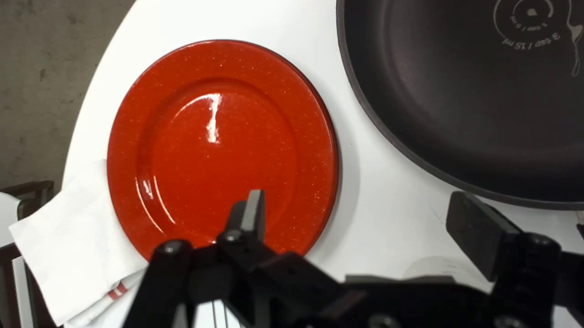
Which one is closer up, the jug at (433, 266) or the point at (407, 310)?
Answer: the point at (407, 310)
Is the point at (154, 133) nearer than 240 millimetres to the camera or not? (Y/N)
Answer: N
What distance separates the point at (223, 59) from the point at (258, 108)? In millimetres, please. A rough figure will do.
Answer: 61 millimetres
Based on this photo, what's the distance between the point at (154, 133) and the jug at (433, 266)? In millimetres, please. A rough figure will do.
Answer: 322 millimetres
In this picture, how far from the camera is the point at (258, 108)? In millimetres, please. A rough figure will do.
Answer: 344 millimetres
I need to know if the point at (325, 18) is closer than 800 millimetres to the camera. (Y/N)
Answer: Y
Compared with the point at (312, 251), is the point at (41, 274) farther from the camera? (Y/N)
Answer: Y
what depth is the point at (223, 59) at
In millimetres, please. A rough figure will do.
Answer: 340 millimetres
